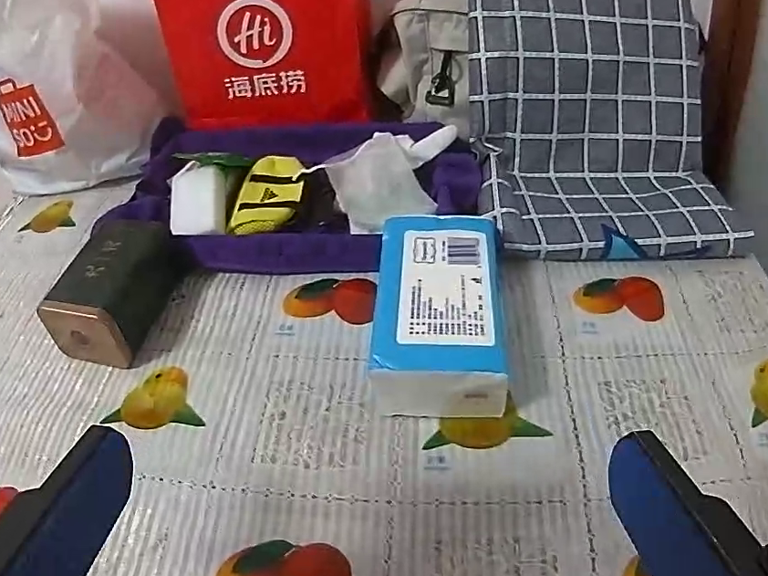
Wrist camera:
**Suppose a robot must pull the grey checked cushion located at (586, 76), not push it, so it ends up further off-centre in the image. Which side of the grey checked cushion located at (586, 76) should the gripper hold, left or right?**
right

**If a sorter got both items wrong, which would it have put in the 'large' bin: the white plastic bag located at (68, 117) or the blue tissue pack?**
the blue tissue pack

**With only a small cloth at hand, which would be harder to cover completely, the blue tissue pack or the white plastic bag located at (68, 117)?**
the white plastic bag

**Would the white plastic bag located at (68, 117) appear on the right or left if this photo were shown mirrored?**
right

